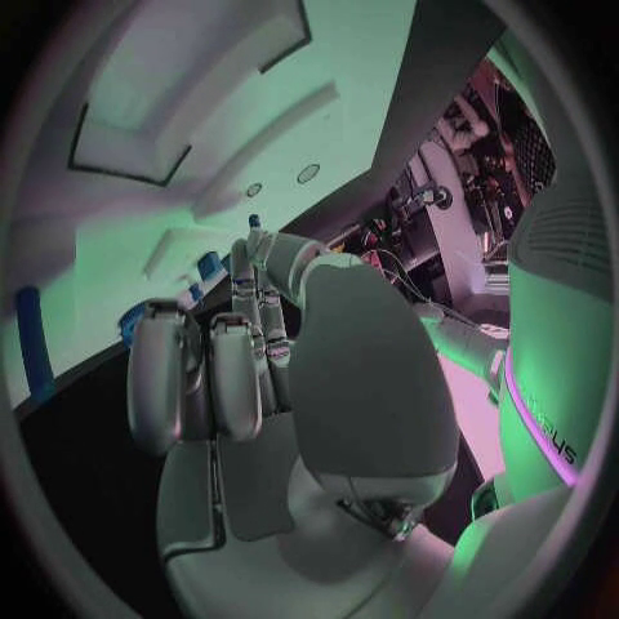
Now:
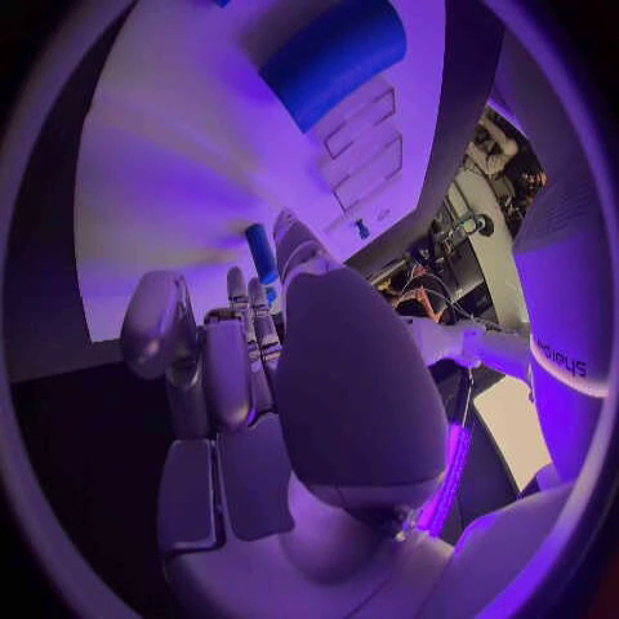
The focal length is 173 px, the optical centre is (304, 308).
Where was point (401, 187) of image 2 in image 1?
[342, 125]
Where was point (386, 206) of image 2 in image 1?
[314, 159]
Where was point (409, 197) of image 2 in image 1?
[359, 149]
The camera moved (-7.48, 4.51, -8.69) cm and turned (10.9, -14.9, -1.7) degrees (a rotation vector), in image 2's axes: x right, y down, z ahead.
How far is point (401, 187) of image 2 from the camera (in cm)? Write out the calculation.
Same point in image 1: (342, 125)
Lens distortion: too large to triangulate
Estimated depth ≈ 19.2 cm
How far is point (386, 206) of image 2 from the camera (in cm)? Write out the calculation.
Same point in image 1: (314, 159)
Lens distortion: too large to triangulate
Estimated depth ≈ 21.9 cm
